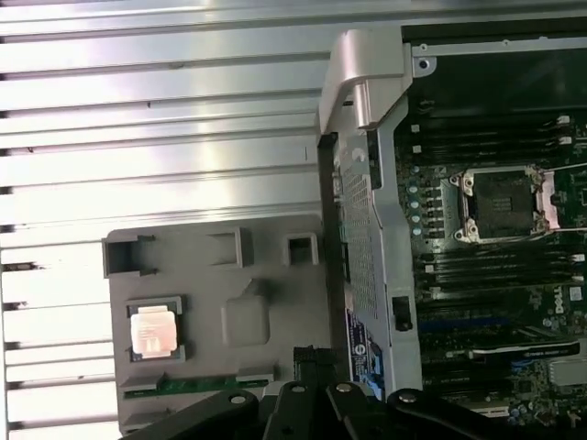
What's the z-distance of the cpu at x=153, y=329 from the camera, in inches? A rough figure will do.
about 14 in
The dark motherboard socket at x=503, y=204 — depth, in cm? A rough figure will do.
about 36 cm
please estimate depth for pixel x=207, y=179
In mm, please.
about 373 mm
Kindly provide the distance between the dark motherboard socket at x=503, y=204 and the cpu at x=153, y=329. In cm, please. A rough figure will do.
about 37 cm
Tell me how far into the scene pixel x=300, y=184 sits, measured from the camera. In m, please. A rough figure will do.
about 0.37 m
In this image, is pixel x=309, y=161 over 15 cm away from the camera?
yes
